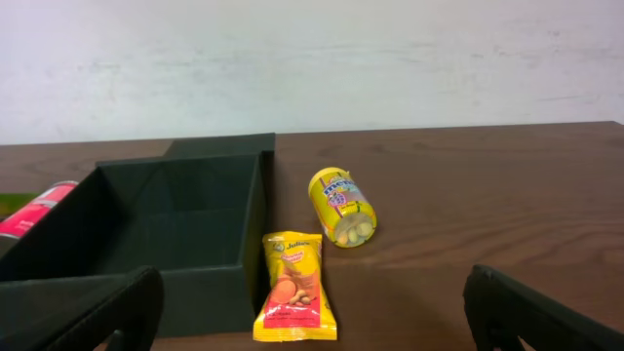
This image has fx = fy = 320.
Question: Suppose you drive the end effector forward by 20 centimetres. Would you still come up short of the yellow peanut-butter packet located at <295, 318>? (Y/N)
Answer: N

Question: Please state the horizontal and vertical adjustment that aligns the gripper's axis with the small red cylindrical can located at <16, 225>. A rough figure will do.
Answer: 29 centimetres left, 10 centimetres down

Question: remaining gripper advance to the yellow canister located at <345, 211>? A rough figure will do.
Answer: 20 centimetres

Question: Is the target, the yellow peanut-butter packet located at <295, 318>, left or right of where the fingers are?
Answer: left

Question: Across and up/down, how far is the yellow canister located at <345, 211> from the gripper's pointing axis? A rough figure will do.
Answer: 3 centimetres right, 9 centimetres down

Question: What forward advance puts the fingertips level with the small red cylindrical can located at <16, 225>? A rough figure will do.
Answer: 18 centimetres

